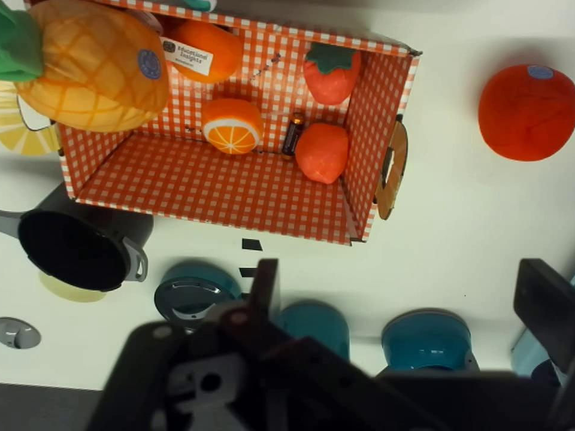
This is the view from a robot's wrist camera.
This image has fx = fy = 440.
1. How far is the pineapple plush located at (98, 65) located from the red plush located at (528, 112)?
31.1 cm
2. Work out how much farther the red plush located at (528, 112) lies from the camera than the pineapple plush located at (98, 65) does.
6.9 cm
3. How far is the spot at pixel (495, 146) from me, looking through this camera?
37.5 cm
